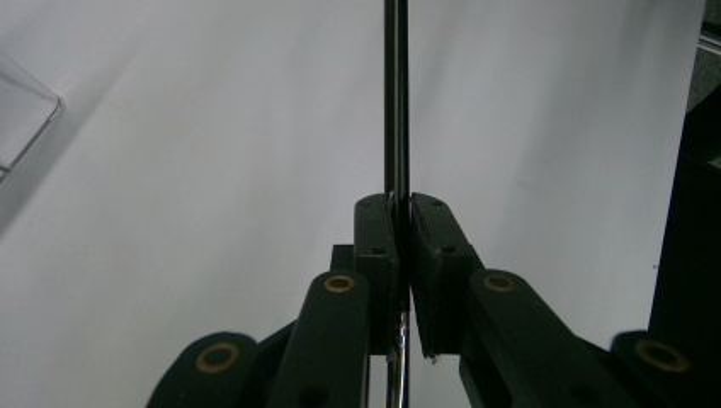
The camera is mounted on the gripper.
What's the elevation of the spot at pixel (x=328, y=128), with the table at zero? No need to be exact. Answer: 0 inches
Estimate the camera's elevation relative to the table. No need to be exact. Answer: 7 inches
